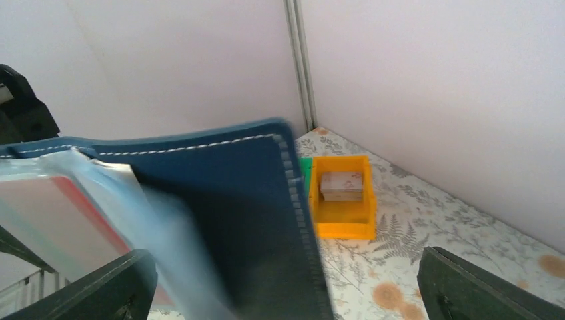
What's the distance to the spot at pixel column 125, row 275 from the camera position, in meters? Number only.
0.080

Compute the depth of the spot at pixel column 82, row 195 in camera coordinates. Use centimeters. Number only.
9.5

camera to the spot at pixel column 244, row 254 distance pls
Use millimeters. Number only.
98

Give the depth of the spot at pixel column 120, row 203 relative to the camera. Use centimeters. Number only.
8.7

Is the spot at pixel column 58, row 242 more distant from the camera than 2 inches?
yes

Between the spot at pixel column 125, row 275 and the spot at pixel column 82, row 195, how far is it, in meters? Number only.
0.035

